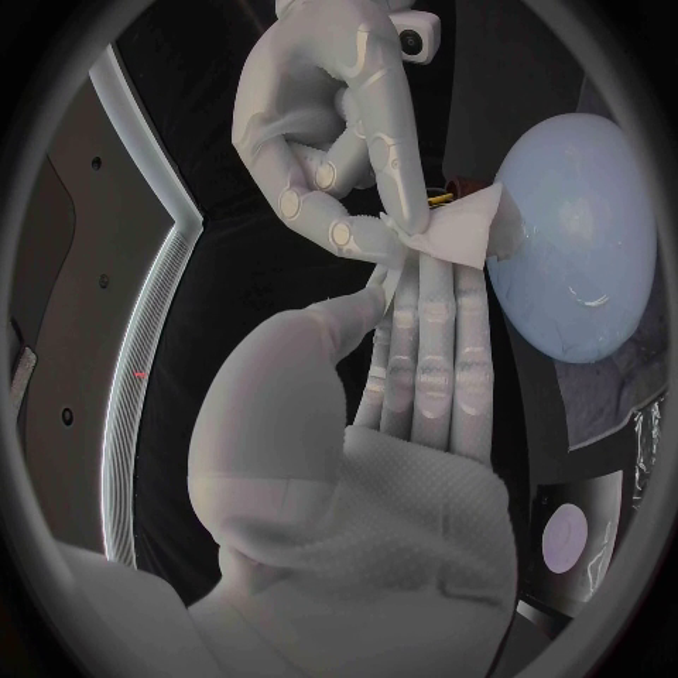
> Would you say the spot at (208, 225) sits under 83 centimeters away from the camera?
no
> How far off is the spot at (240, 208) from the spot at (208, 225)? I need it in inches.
Roughly 12.3 inches.
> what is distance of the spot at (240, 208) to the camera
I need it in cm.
Looks like 107.1 centimeters.
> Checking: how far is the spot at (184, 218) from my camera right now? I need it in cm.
Maybe 93.4 centimeters.
